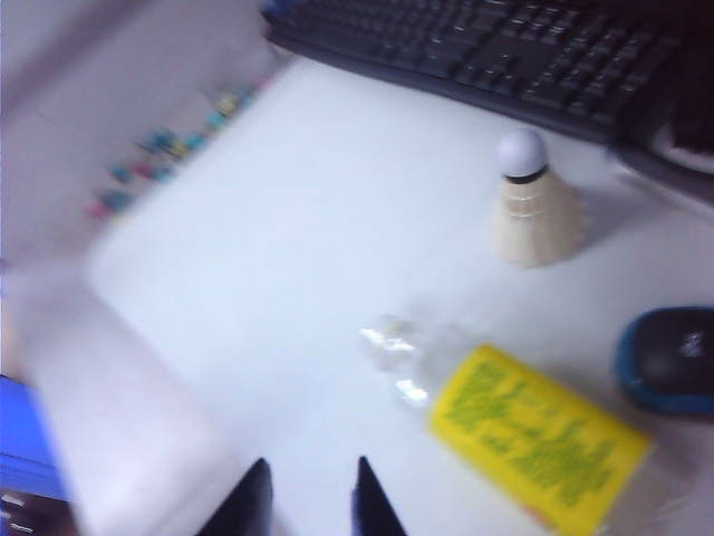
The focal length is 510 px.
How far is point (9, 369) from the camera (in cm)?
54.9
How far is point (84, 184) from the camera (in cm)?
70.9
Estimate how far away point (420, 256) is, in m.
0.37
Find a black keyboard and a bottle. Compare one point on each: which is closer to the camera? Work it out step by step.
Black keyboard: pixel (571, 67), depth ≈ 36.8 cm
Bottle: pixel (588, 475), depth ≈ 20.5 cm
Compare the depths: 20.5 < 36.8
Closer: bottle
